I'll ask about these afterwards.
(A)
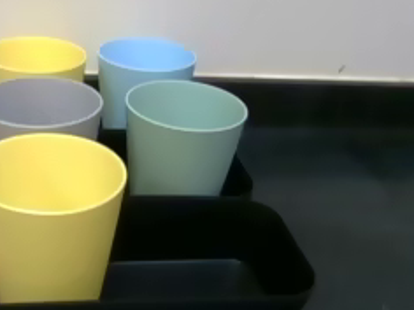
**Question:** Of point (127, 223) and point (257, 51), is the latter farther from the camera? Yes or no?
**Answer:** yes

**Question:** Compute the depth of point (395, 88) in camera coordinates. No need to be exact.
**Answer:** 596 mm

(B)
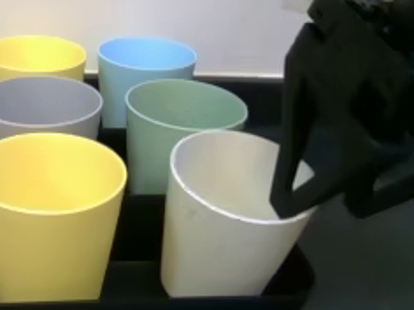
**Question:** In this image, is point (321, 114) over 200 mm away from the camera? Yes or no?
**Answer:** yes

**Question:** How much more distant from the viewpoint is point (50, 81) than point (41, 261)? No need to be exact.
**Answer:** 122 mm

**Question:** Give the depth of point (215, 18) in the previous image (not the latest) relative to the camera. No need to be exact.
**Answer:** 515 mm

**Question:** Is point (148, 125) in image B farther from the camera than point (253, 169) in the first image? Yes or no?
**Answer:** no

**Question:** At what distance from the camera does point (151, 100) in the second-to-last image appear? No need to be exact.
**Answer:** 415 mm

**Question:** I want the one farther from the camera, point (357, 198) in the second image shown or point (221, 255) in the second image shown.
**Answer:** point (221, 255) in the second image shown

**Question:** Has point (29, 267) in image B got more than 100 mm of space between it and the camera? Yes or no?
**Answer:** yes

